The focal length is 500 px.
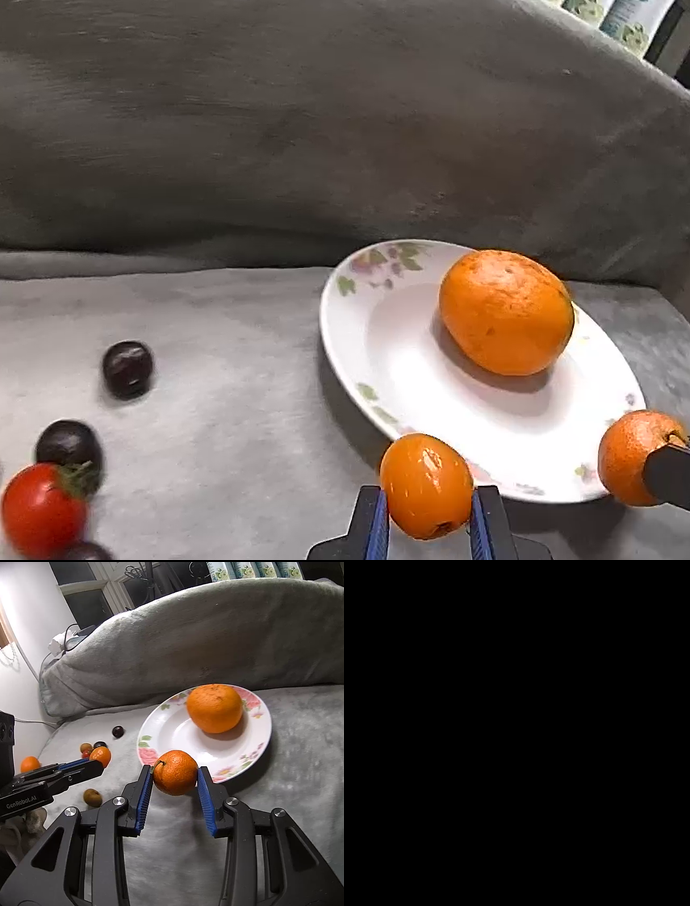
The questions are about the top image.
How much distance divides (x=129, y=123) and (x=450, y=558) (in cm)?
23.3

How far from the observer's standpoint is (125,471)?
166 millimetres

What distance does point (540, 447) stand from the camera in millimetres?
219

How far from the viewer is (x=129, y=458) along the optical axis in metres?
0.171

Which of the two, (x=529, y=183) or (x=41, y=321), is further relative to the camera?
(x=529, y=183)

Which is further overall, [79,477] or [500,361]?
[500,361]

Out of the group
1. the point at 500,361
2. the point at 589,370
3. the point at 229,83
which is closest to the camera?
the point at 229,83

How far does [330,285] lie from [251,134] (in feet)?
0.273

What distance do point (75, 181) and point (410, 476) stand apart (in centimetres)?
21.0

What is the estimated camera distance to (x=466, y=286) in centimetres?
23.8

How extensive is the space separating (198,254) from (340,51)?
13.5 cm

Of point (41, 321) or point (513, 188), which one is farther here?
point (513, 188)

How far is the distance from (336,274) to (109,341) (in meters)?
0.115

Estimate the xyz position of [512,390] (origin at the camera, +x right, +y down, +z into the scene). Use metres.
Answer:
(0.090, 0.059, 0.252)

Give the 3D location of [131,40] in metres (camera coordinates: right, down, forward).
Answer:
(-0.095, -0.106, 0.184)

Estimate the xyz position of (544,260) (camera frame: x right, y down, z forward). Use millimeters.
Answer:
(152, -18, 362)

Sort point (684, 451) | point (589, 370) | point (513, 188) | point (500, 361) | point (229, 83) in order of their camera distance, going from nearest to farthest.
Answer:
point (684, 451) → point (229, 83) → point (500, 361) → point (589, 370) → point (513, 188)

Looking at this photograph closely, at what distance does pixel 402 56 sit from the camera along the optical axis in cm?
23.0

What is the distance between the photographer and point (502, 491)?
0.162 metres

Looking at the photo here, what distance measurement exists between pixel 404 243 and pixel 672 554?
0.230 m

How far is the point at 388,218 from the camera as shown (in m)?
0.295

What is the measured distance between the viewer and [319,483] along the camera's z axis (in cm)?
18.4

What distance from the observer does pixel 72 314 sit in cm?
22.2
